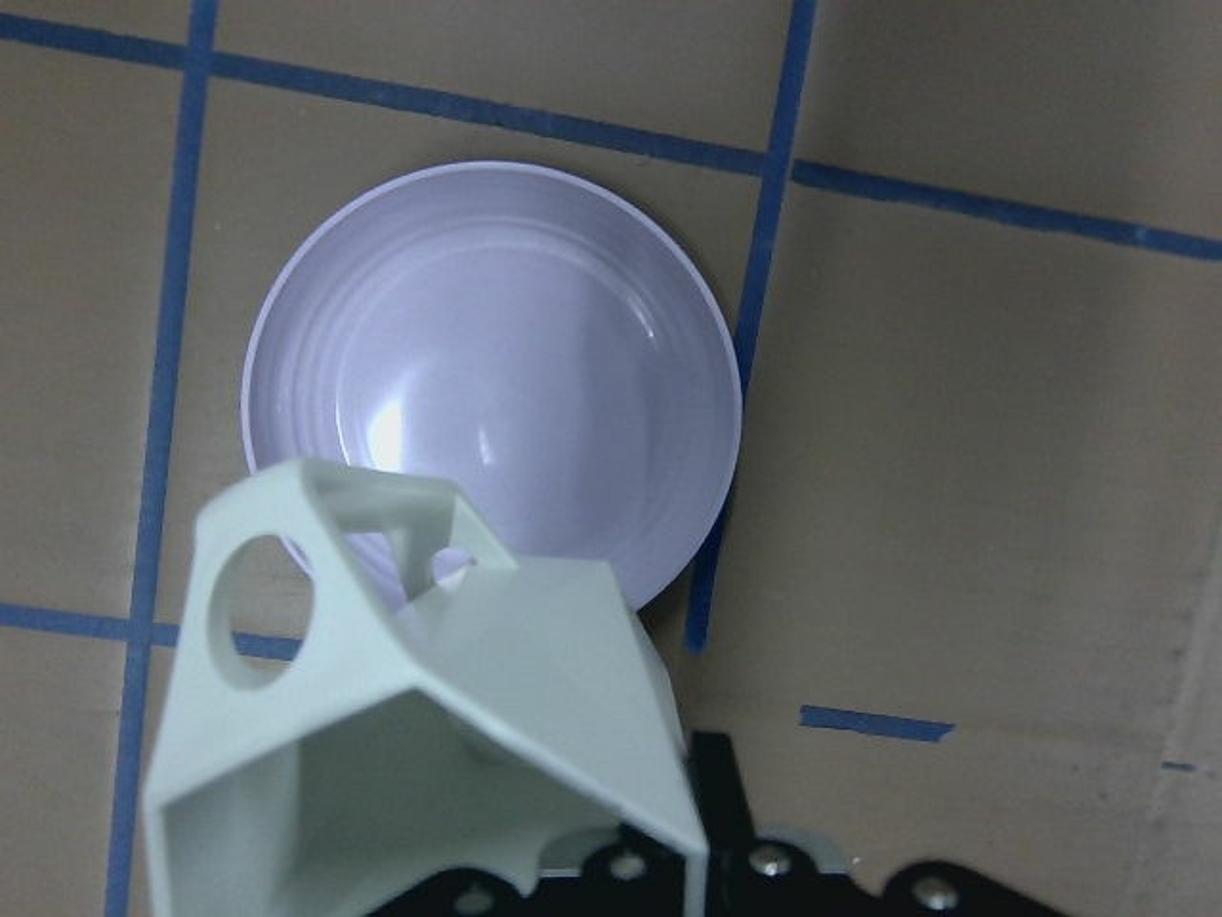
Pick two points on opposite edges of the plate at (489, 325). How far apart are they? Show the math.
True size ≈ 19.1 cm
Edge pixels: (279, 275), (737, 439)
Size in the image = √((737 - 279)² + (439 - 275)²) = 486 px
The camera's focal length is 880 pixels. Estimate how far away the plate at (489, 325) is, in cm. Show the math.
Depth = focal length × true size / size in the image = 880 × 19.1 / 486 = 34.6 cm
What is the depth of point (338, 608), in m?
0.128
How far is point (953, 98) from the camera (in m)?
0.366
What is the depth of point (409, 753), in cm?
18.0
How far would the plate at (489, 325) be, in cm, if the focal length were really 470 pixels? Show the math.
Depth = focal length × true size / size in the image = 470 × 19.1 / 486 = 18.5 cm
